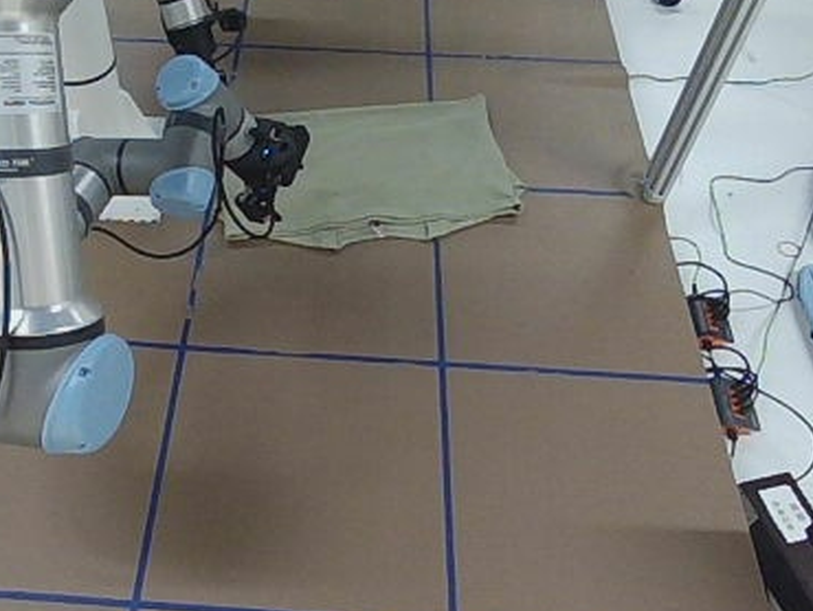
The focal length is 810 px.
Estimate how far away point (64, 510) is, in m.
1.09
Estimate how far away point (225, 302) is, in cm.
130.4
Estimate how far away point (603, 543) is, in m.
1.07
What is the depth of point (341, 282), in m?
1.33
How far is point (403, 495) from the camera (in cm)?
111.2
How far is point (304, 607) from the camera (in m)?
1.02
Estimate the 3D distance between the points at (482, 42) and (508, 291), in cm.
69.6
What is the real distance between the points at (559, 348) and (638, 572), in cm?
36.5
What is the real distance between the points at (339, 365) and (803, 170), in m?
1.12
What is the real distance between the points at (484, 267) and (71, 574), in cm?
80.8
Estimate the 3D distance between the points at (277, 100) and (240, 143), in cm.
55.1
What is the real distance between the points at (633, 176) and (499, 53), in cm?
44.3
